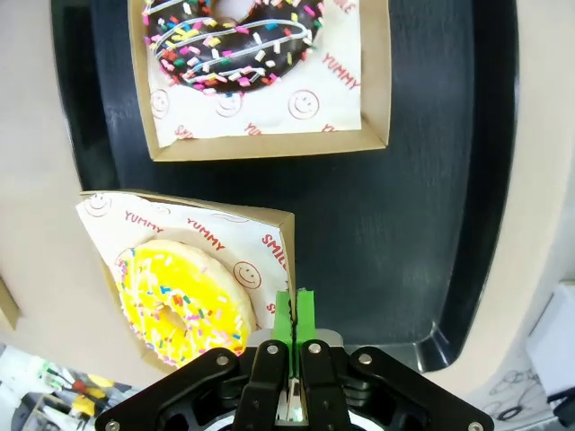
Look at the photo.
- Which is closer to the camera if you compare point [288, 320] and point [278, 352]? Return JSON.
- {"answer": "point [278, 352]"}
- Say the depth of point [430, 344]. Use meters. Return JSON.
- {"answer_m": 0.262}
- How far does point [351, 197] lie from the point of view of this shot in meters? Return JSON.
- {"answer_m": 0.211}
- Is it more than 0.099 metres from the camera to point [304, 109]? Return JSON.
- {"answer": true}
